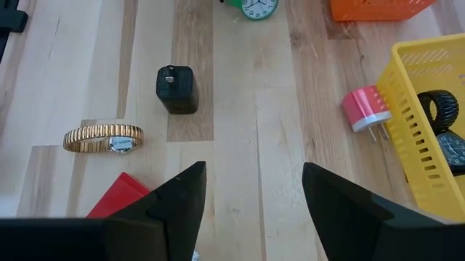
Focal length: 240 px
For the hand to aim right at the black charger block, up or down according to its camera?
up
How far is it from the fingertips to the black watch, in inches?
~8.1 inches
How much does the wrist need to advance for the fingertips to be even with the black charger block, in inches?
~4.4 inches
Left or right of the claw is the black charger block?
left
